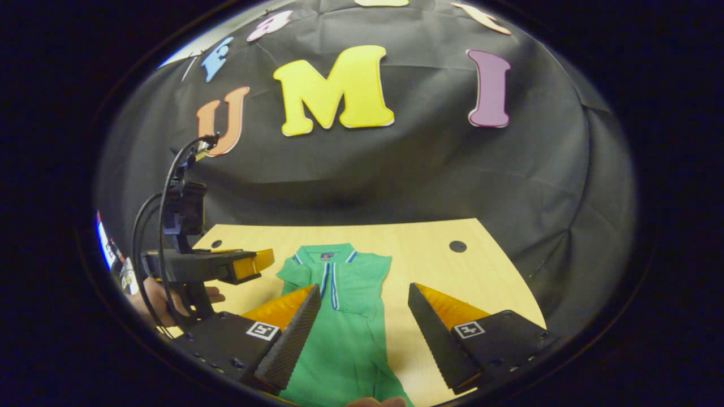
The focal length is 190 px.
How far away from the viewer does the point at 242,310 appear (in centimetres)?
27.8

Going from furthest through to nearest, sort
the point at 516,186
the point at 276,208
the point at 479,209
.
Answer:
the point at 276,208 → the point at 479,209 → the point at 516,186

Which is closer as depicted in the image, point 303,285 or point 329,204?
point 303,285

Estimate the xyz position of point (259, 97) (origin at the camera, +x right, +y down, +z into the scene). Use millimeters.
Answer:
(-347, -420, 417)

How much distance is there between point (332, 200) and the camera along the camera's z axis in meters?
0.604

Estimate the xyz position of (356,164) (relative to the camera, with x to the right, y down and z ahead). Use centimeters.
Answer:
(-2.1, -14.5, 51.8)

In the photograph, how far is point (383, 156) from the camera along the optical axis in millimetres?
492

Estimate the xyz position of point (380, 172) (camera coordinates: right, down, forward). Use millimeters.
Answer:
(51, -119, 525)

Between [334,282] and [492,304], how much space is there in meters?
0.361

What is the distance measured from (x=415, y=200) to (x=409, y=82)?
0.410m

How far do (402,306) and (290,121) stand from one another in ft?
2.029

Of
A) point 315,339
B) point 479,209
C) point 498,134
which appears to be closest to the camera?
point 315,339

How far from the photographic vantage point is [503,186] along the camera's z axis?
469mm

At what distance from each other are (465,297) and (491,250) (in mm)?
203

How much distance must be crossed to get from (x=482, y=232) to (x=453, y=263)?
199 mm

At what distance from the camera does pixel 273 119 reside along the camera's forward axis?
45.5cm

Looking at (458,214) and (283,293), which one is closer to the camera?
(283,293)

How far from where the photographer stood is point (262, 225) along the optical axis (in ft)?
2.374

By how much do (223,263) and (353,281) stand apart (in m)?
0.276

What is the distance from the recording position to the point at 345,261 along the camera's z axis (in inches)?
17.52

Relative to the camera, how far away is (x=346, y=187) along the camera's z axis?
568 mm

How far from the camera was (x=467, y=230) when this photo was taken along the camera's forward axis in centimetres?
51.1
